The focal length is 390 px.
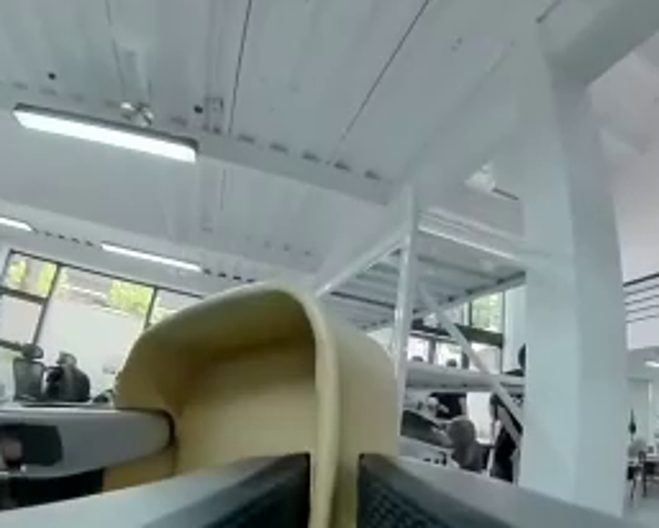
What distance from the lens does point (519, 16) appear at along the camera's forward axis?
1.42 m

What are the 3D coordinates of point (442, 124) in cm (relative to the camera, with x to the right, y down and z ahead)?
(66.7, -83.7, 218.1)

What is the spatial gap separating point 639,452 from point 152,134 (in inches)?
291.08

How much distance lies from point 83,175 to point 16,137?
0.72m

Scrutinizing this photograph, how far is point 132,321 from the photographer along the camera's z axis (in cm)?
549.5

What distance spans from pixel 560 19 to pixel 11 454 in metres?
1.92

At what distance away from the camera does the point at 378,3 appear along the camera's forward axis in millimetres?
1521

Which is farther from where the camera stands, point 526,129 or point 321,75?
point 321,75

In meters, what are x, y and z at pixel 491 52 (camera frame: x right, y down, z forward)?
(0.765, -1.019, 1.638)

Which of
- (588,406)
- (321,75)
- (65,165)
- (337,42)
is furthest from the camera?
(65,165)

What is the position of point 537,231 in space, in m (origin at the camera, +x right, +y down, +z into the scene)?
(0.711, -0.112, 1.224)

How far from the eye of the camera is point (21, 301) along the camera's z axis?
204.84 inches

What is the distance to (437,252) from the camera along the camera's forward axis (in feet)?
4.59

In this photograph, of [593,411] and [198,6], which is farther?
[198,6]

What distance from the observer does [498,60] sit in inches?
65.82

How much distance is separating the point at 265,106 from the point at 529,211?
1685 millimetres

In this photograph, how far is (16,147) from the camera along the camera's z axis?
117.54 inches

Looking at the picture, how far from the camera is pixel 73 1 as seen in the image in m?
1.59

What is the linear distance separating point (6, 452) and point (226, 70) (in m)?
2.25

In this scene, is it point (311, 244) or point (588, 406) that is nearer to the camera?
point (588, 406)

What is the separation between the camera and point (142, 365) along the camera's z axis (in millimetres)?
192

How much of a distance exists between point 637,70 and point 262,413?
5.86 metres

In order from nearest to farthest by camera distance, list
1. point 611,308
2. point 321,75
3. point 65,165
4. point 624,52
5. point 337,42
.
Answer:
point 611,308 → point 624,52 → point 337,42 → point 321,75 → point 65,165
